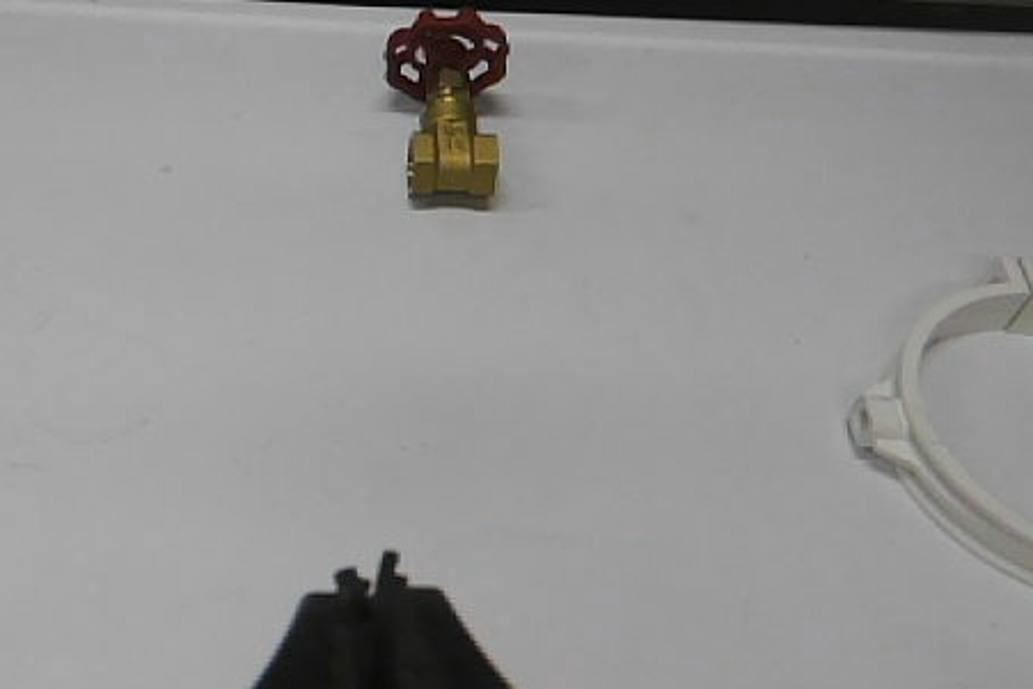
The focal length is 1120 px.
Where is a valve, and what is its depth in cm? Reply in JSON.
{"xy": [443, 58], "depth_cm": 46.0}
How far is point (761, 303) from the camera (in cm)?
43.2
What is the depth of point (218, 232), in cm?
43.8
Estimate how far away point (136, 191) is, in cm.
44.8
